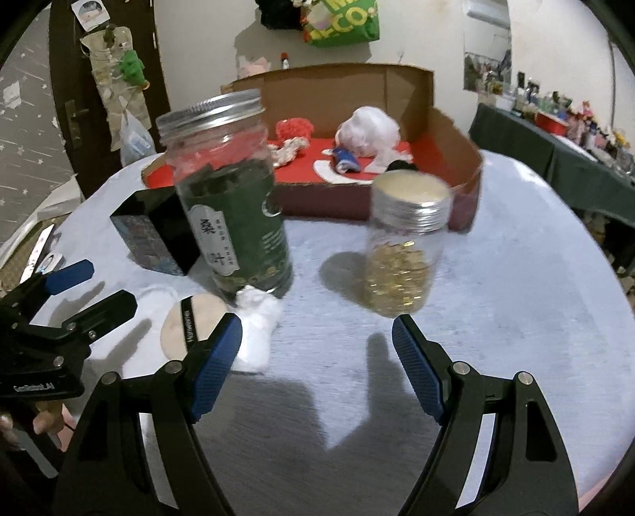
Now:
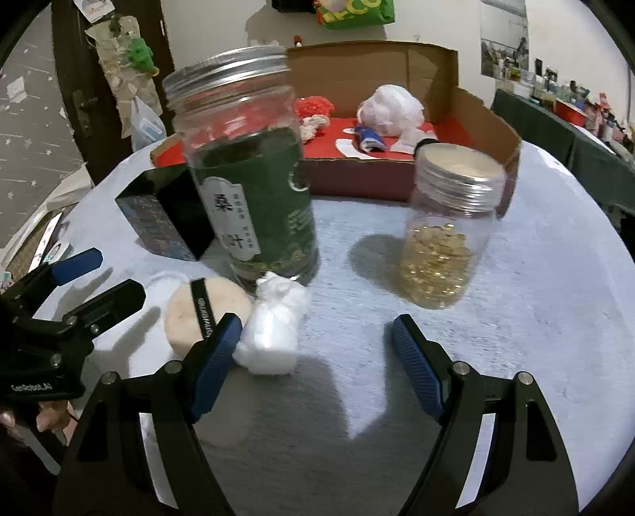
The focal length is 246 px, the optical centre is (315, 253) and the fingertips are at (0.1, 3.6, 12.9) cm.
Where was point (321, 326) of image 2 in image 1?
[291, 332]
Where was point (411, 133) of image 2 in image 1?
[385, 153]
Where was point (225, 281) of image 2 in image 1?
[209, 293]
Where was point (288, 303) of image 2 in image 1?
[262, 312]
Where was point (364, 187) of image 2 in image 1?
[336, 208]
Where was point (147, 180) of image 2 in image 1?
[139, 200]
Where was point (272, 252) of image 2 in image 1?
[249, 268]
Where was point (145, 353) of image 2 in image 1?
[138, 360]
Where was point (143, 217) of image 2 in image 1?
[135, 234]
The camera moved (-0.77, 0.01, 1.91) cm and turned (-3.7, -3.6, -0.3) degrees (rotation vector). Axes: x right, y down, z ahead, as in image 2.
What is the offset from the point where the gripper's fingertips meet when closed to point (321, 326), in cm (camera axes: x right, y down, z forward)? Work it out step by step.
In image 1: (291, 332)
Lens distortion: small
Without the rotation = (291, 332) rotated by (3.7, 3.6, 0.3) degrees = (306, 314)
Shift in x = 306 - 321 = -15 px
Pixels from centre = 306 - 315 = -9 px
Depth = (focal length * move right - pixels from centre * move ahead) / shift = (246 * (-0.77) - (-9) * 1.91) / (-15) = (-189.42 - (-17.19)) / (-15) = -172.23 / (-15) = 11.5 cm
Right of the camera = (x - centre x) * depth / focal length = (321 - 315) * 11.5 / 246 = 0.3 cm
Down from the camera = (y - centre y) * depth / focal length = (326 - 253) * 11.5 / 246 = 3.4 cm
Offset = (right, down, depth) - fingertips = (0.3, 3.4, 11.5) - (0.1, 3.6, 12.9) = (0.2, -0.2, -1.4) cm
Between the fingers? yes
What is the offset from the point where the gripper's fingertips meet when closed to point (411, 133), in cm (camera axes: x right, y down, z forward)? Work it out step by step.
In image 1: (385, 153)
Lens distortion: too large to triangulate
Estimated depth: about 25.0 cm
Right of the camera: about 11.3 cm
Down from the camera: about -14.3 cm
Offset = (right, down, depth) - fingertips = (11.3, -14.3, 25.0) - (0.1, 3.6, 12.9) = (11.2, -17.9, 12.1) cm
Between the fingers? no
